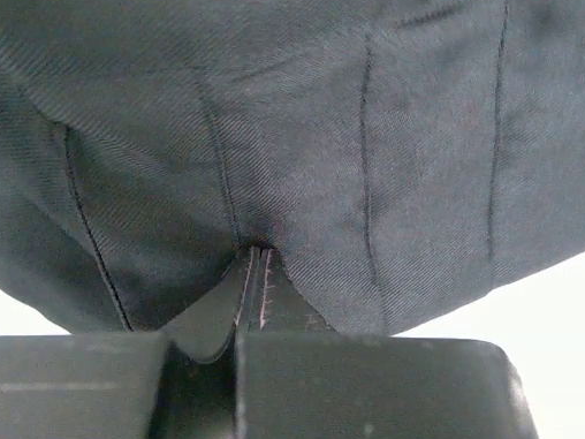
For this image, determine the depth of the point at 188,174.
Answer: 12.1 cm.
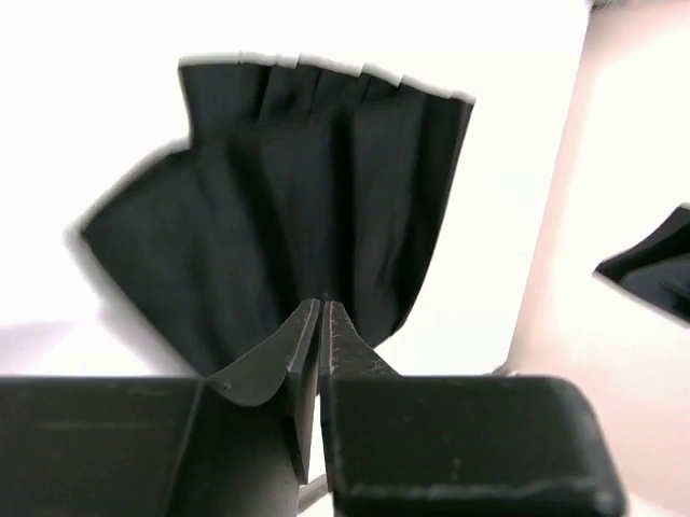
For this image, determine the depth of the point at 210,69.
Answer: 24.7 cm.
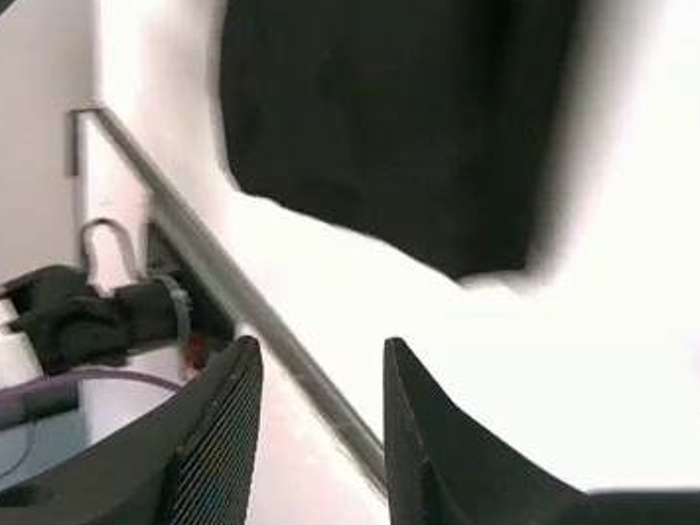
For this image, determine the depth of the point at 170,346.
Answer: 68.1 cm.
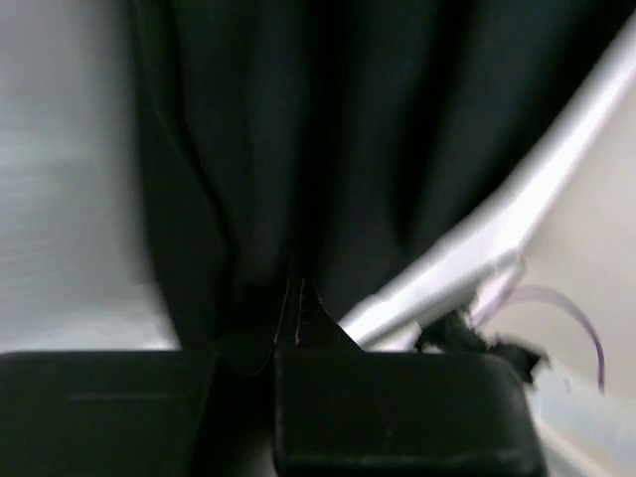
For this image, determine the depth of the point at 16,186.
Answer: 11.7 cm.
